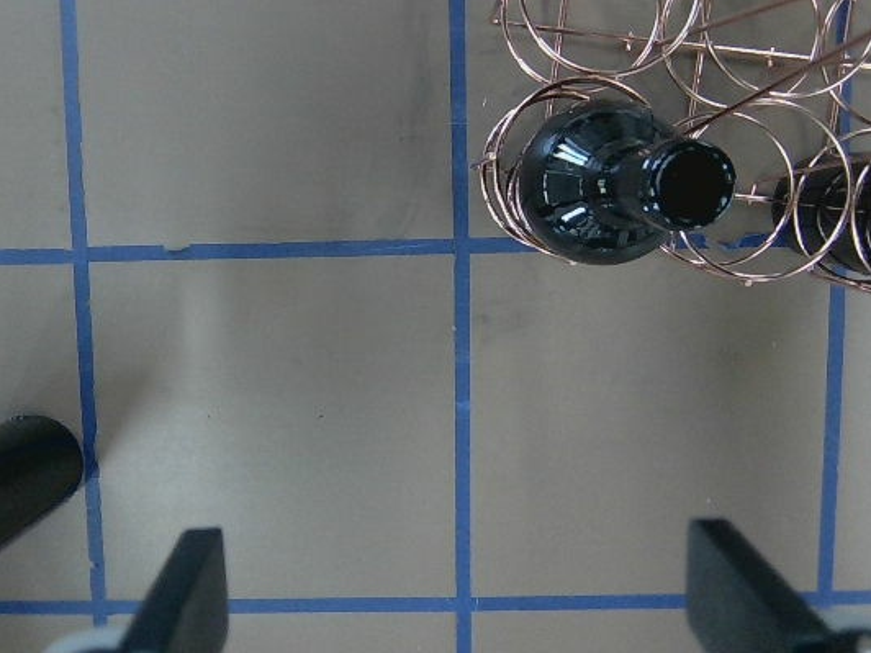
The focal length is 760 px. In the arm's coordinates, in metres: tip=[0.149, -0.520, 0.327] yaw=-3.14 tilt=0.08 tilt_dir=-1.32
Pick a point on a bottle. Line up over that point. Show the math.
Bottle: at (608, 174)
Where the gripper would land: (426, 334)
Gap right in the picture ≈ 0.066 m
Gap up in the picture ≈ 0.085 m
Picture right, in the arm's axes = (cos(yaw), sin(yaw)) = (cos(-3.14), sin(-3.14)) = (-1.000, -0.002)
Picture up, in the arm's axes = (-sin(yaw), cos(yaw)) = (0.002, -1.000)
Move = gap right × picture right + gap up × picture up = 0.066 × (-1.000, -0.002) + 0.085 × (0.002, -1.000) = (-0.066, -0.085) m
Goal = tip + move = (0.149, -0.520) + (-0.066, -0.085) = (0.083, -0.605) m
Distance to move = √((-0.066)² + (-0.085)²) = 0.108 m
Lined up to begin with (within 0.02 m)? 0.108 ≥ 0.02, so no
